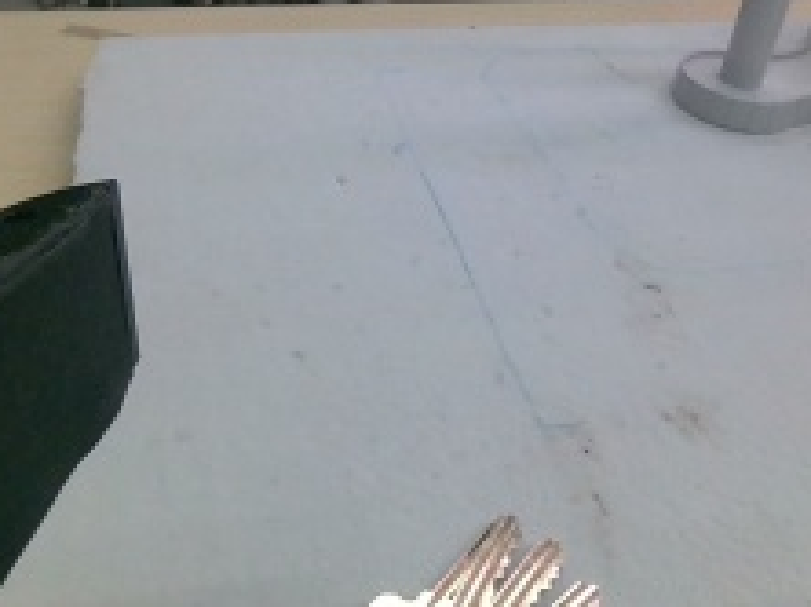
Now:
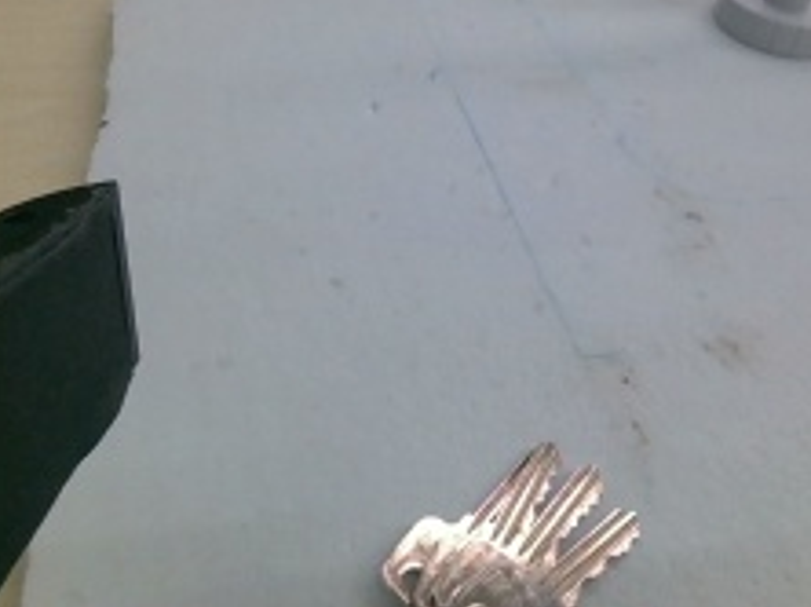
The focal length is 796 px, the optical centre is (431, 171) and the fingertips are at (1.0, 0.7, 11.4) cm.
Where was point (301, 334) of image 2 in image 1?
[261, 407]
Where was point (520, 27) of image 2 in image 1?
[484, 103]
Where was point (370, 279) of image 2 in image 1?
[333, 351]
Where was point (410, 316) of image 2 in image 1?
[372, 388]
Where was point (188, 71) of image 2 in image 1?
[157, 145]
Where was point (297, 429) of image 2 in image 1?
[255, 504]
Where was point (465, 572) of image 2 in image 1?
out of view
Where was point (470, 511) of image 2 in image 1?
[429, 588]
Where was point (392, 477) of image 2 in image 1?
[350, 553]
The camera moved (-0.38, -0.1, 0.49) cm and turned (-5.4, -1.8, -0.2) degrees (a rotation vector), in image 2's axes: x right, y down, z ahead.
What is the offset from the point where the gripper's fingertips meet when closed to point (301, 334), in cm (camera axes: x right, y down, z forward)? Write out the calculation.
Same point in image 1: (261, 407)
Lens distortion: small
Corrected for the turn = (261, 407) rotated by (5.4, 1.8, 0.2) degrees = (290, 326)
Parallax in x = 290 − 301 = -11 px
Pixels from centre = 290 − 431 = -141 px
Depth = (focal length × move right − pixels from centre × move ahead) / parallax = (796 × (-0.38) − (-141) × 0.49) / (-11) = (-302.48 − (-69.09)) / (-11) = -233.39 / (-11) = 21.2 cm
Right of the camera = (x − centre x) × depth / focal length = (301 − 431) × 21.2 / 796 = -3.5 cm
Down from the camera = (y − centre y) × depth / focal length = (334 − 171) × 21.2 / 796 = 4.3 cm
Offset = (right, down, depth) − fingertips = (-3.5, 4.3, 21.2) − (1.0, 0.7, 11.4) = (-4.5, 3.6, 9.8) cm
Between the fingers? no
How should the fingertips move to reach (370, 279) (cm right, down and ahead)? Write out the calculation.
Same point in image 1: (333, 351)
Lens distortion: small
Corrected for the turn = (333, 351) rotated by (5.4, 1.8, 0.2) degrees = (359, 273)
Parallax in x = 359 − 370 = -11 px
Pixels from centre = 359 − 431 = -72 px
Depth = (focal length × move right − pixels from centre × move ahead) / parallax = (796 × (-0.38) − (-72) × 0.49) / (-11) = (-302.48 − (-35.28)) / (-11) = -267.2 / (-11) = 24.3 cm
Right of the camera = (x − centre x) × depth / focal length = (370 − 431) × 24.3 / 796 = -1.9 cm
Down from the camera = (y − centre y) × depth / focal length = (279 − 171) × 24.3 / 796 = 3.3 cm
Offset = (right, down, depth) − fingertips = (-1.9, 3.3, 24.3) − (1.0, 0.7, 11.4) = (-2.9, 2.6, 12.9) cm
Between the fingers? no
